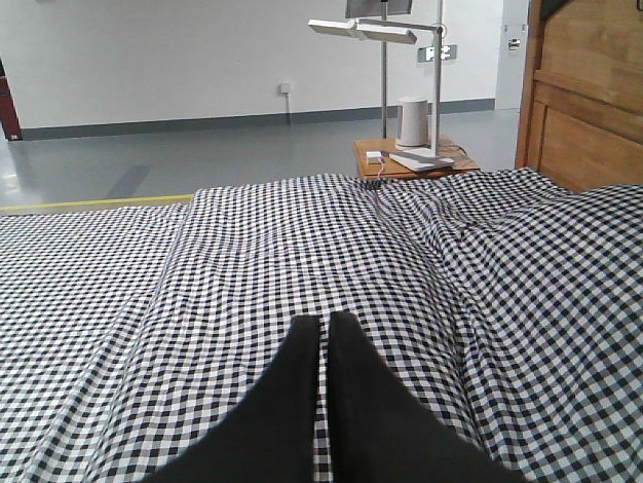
Find out if the wooden headboard located at (590, 108) is farther than 2 feet from the camera
Answer yes or no. -> Yes.
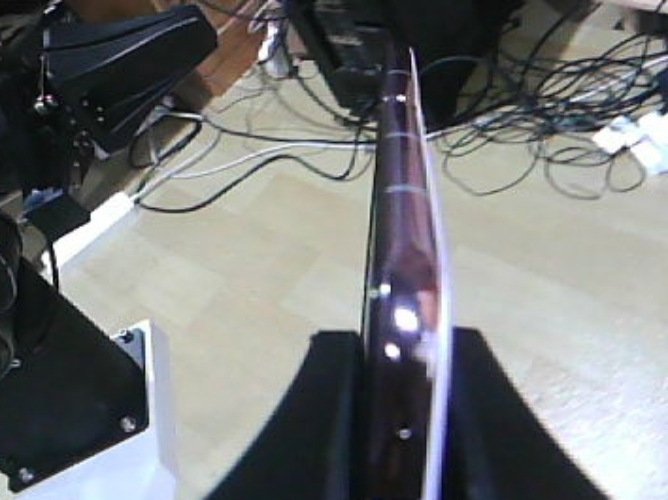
Find out if the phone located at (406, 178) is farther than 0.59 feet from the camera
Answer yes or no. -> No.
